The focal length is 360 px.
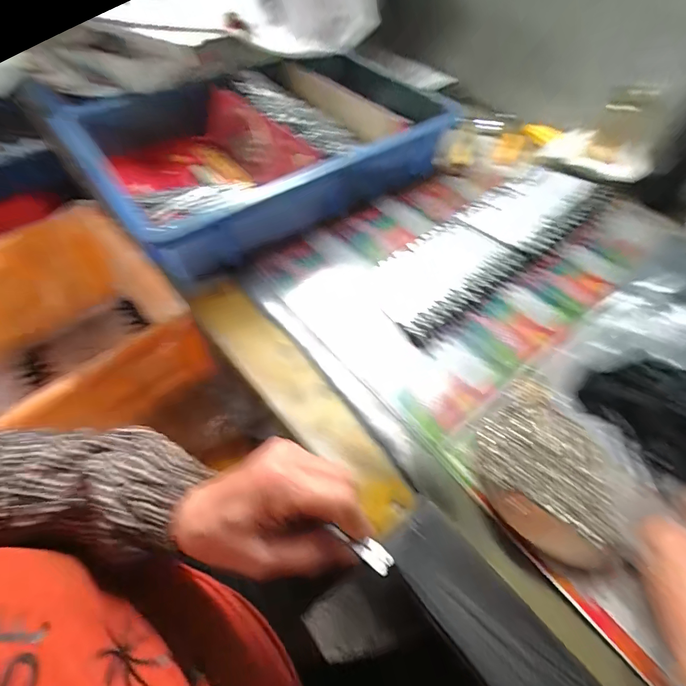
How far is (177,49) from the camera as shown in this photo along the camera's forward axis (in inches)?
17.31

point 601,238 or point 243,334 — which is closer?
point 243,334

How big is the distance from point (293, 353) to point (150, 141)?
409 mm

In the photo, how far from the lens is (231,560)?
8.02 inches

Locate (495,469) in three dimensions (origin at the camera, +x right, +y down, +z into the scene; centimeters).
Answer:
(11.8, 9.7, 27.6)

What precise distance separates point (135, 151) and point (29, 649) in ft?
1.866

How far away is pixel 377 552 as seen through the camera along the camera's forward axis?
21.2 cm

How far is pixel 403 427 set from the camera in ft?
1.001

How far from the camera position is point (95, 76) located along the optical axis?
0.453 m

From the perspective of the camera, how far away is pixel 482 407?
31.8 cm

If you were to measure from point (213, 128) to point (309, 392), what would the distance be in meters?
0.437

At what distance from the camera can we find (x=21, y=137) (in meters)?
0.764

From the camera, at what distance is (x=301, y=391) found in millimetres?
314

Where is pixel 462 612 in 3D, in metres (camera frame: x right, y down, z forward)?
(0.077, 0.175, 0.231)

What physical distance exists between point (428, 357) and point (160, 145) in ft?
1.570

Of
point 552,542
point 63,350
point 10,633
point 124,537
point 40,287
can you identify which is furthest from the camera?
point 63,350

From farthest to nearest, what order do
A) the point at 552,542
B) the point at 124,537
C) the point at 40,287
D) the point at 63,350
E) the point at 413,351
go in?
the point at 63,350 → the point at 40,287 → the point at 413,351 → the point at 552,542 → the point at 124,537

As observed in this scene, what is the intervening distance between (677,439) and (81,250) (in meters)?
0.818

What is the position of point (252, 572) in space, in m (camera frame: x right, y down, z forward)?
(-0.051, 0.130, 0.202)

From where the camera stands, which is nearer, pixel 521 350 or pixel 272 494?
pixel 272 494

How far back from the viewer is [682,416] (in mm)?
286

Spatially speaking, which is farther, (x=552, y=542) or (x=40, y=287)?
(x=40, y=287)

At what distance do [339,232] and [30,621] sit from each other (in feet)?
1.367
